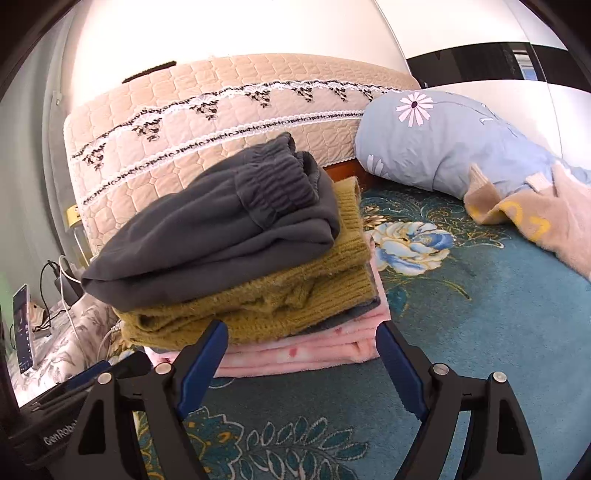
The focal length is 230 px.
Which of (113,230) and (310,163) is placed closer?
(310,163)

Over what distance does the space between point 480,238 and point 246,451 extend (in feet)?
1.410

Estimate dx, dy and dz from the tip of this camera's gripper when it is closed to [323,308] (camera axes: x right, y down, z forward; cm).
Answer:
(1.7, 0.0, 4.3)

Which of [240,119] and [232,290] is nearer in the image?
[232,290]

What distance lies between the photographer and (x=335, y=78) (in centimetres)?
65.1

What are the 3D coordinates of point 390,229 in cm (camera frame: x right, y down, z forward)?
(18.6, -6.5, 44.2)

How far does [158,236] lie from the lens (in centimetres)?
14.7

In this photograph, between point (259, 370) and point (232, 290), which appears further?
point (259, 370)

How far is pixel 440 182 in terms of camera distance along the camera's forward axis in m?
0.483

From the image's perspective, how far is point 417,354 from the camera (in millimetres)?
78

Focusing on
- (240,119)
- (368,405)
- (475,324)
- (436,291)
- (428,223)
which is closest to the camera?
(368,405)

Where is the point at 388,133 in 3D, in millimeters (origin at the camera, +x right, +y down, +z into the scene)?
(269, -390, 582)

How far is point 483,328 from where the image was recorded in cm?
16.1

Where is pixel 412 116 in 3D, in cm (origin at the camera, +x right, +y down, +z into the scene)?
(33.2, -42.7, 51.6)

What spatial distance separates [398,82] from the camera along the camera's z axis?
2.734ft

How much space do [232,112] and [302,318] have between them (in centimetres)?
58.2

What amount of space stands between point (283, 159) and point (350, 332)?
143 millimetres

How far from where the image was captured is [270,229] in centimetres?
15.2

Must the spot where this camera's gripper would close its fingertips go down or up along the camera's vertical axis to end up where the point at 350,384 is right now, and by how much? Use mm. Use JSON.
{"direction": "down", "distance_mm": 64}

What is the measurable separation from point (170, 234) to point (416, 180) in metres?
0.624

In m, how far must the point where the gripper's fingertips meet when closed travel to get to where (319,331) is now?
0.064

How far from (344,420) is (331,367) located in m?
0.057

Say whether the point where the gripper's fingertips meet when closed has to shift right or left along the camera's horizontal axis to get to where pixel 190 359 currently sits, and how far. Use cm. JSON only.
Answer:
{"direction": "left", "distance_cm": 4.3}

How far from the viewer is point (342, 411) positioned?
14.3 centimetres

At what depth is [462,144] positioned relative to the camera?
40.1 cm

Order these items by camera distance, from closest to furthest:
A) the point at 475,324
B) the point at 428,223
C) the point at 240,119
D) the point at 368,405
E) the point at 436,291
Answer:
the point at 368,405, the point at 475,324, the point at 436,291, the point at 428,223, the point at 240,119

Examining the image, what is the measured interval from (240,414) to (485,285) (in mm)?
299
